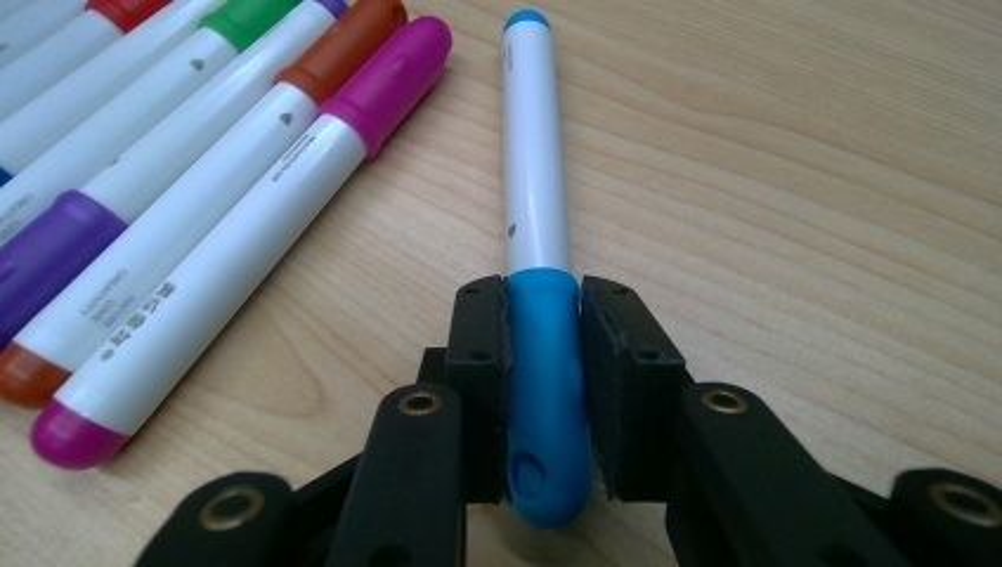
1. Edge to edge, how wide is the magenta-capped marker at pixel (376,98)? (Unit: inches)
0.6 inches
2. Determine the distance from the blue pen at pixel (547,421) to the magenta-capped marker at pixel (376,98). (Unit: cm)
9.4 centimeters
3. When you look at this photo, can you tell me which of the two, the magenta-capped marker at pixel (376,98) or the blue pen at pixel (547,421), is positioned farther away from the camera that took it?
the magenta-capped marker
